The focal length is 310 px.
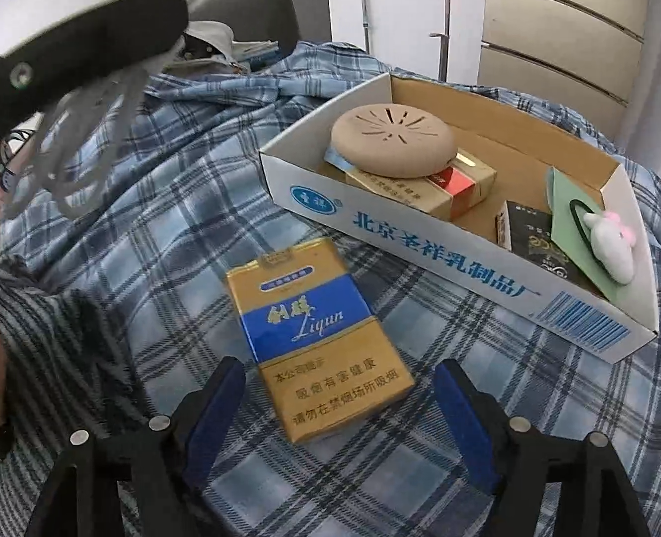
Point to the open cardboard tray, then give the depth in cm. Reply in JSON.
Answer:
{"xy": [437, 242], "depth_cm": 13.5}

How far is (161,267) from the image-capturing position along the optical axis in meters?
0.168

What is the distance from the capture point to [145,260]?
17.2 centimetres

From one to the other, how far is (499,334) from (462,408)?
0.230ft

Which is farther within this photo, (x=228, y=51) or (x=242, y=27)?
(x=242, y=27)

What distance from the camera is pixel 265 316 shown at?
0.124 meters

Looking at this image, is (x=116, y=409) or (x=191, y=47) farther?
(x=191, y=47)

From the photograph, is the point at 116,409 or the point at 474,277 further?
the point at 474,277

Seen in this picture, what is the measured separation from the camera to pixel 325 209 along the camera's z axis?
0.549ft

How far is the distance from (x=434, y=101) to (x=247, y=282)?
24.0cm

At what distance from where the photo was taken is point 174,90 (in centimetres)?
26.0

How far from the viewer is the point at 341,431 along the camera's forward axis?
11.4 centimetres

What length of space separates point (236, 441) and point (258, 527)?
40mm

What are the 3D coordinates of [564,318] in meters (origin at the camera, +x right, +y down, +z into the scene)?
(0.114, 0.023, 0.116)

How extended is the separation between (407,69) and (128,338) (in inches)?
67.68

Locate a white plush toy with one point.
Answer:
(611, 247)

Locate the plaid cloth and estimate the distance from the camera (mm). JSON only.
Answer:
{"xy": [189, 207], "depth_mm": 189}

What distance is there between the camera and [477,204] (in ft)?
0.611

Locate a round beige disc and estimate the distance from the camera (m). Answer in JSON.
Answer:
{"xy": [393, 140], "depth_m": 0.164}

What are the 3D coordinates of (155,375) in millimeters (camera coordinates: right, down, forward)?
(-88, 53, 128)

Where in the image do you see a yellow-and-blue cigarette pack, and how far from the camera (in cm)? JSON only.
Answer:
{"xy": [320, 336], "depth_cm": 11.9}

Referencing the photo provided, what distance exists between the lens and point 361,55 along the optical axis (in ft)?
1.199
